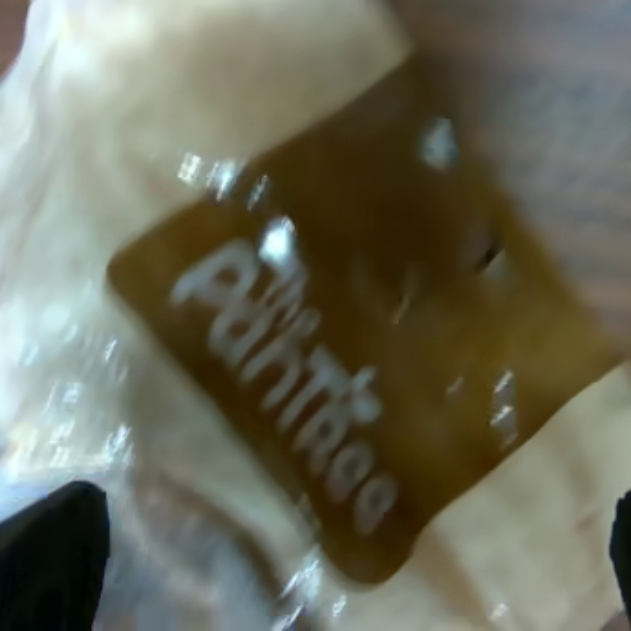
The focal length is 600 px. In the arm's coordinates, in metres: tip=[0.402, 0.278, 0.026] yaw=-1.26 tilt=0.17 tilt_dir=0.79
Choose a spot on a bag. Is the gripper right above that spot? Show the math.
Bag: pixel (335, 341)
Going straight down, the gripper lands at: (373, 445)
Error right in the picture ≈ -0.008 m
Error up in the picture ≈ 0.021 m
Picture right, in the arm's axes = (cos(yaw), sin(yaw)) = (cos(-1.26), sin(-1.26)) = (0.306, -0.952)
Picture up, in the arm's axes = (-sin(yaw), cos(yaw)) = (0.952, 0.306)
Move = error right × picture right + error up × picture up = -0.008 × (0.306, -0.952) + 0.021 × (0.952, 0.306) = (0.018, 0.014) m
Goal = tip + move = (0.402, 0.278) + (0.018, 0.014) = (0.420, 0.292) m
Length of the move = √(0.018² + 0.014²) = 0.023 m
Lined up (within 0.02 m)? 0.023 ≥ 0.02, so no
